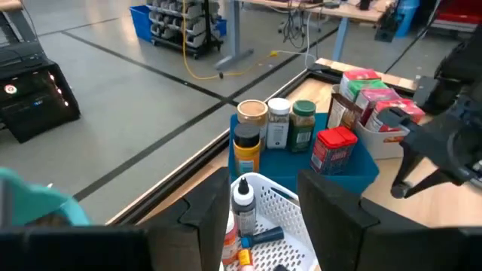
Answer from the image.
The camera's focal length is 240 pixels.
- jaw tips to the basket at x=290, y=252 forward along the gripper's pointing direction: 0.19 meters
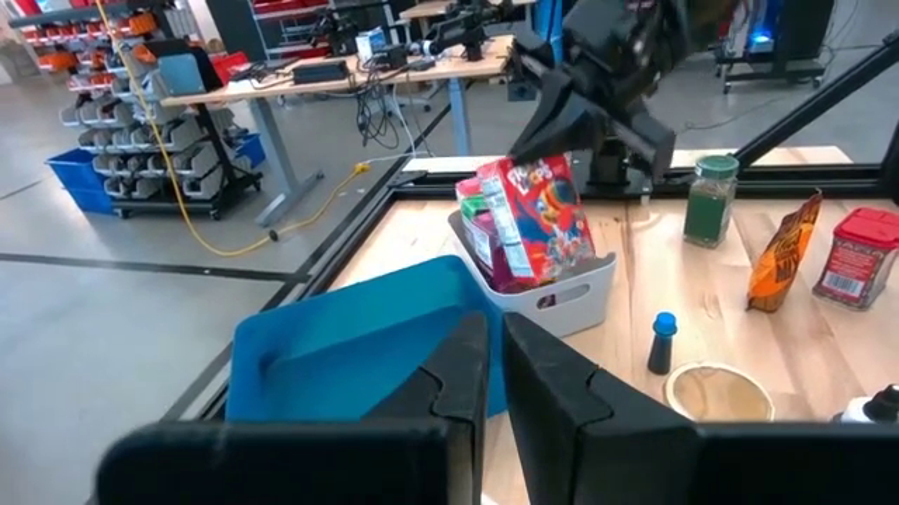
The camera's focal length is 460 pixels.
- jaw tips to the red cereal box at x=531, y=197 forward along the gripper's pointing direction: 0.32 meters
